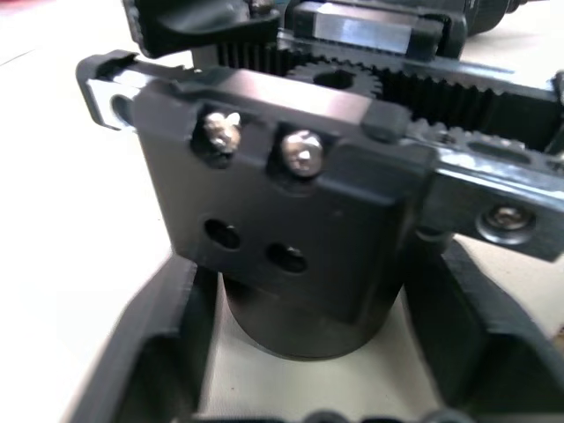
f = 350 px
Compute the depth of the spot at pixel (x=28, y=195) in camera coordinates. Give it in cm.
about 13 centimeters

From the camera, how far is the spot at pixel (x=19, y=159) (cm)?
about 15 centimeters

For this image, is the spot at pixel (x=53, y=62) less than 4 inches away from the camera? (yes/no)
no

